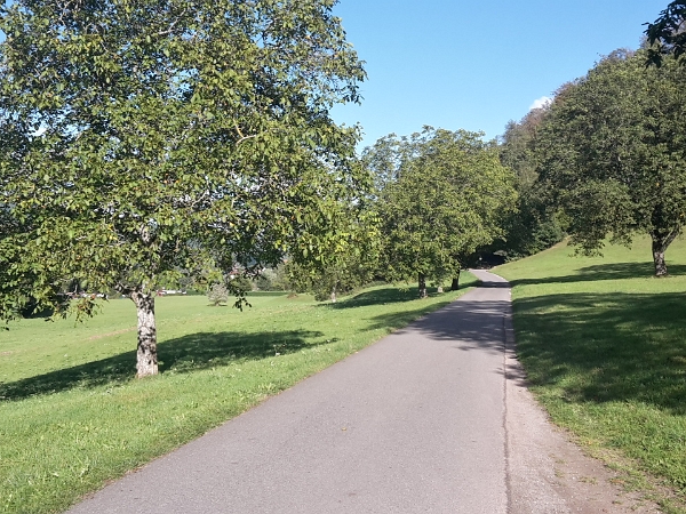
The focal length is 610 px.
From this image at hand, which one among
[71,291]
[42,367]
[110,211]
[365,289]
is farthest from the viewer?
[365,289]

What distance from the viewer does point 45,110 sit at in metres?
12.9

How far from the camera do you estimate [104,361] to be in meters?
22.0

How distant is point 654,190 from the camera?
113 ft

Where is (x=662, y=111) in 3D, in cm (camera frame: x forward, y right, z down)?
(3491, 1781, -814)

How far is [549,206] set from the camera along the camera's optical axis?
42.6m

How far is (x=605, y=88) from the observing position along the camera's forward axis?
37029mm

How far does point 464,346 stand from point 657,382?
5.55 meters

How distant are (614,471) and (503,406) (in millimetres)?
2728

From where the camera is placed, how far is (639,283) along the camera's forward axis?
31.1m

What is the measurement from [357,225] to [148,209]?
4909 millimetres

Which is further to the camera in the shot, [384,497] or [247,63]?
[247,63]

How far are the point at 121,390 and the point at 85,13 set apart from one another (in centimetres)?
810

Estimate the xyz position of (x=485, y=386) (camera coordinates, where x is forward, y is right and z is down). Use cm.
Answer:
(995, 229, 209)

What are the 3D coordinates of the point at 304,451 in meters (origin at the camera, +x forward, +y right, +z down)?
(6.36, -0.40, 2.04)

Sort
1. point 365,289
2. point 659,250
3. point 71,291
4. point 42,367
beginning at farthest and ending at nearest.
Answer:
point 365,289 → point 659,250 → point 42,367 → point 71,291

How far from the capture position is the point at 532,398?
9.29 meters

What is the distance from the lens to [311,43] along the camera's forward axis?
1469 centimetres

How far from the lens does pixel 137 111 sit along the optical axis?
456 inches

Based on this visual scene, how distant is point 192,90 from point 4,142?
171 inches

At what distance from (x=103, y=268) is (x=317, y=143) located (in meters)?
5.40

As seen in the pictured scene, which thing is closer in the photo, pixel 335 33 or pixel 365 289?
pixel 335 33

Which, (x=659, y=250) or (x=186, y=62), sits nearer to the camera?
(x=186, y=62)
